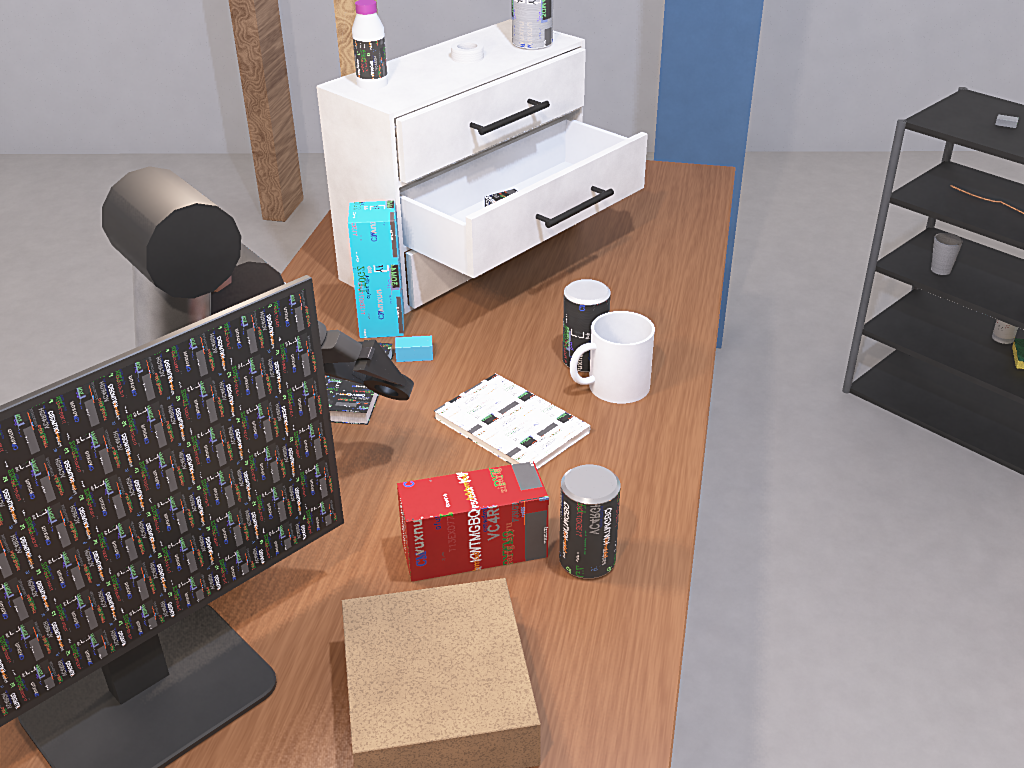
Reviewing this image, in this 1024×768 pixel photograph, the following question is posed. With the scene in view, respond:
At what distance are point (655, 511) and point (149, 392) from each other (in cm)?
64.9

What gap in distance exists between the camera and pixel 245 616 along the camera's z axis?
4.017 feet

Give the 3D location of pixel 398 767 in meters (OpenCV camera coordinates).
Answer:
(-0.106, 0.358, 1.027)

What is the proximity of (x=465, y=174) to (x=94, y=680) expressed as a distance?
94.6 centimetres

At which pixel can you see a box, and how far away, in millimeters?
(376,268), 1613 millimeters

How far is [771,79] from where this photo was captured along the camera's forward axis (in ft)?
14.025

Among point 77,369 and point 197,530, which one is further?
point 77,369

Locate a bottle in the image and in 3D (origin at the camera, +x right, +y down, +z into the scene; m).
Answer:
(369,46), at (-0.205, -0.486, 1.588)

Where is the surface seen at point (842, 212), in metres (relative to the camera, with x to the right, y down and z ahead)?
(1.202, -0.624, 4.007)

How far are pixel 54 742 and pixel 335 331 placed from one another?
514mm

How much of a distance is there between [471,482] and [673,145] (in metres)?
1.913

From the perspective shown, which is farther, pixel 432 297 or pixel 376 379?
pixel 432 297

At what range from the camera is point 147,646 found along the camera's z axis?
1.107 meters

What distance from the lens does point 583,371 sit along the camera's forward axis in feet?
5.241

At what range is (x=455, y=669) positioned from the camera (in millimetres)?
1081

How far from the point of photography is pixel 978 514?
105.93 inches

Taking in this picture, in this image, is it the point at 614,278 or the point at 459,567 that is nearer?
the point at 459,567

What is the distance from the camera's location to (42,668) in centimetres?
101.2

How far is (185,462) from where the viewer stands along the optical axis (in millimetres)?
1029
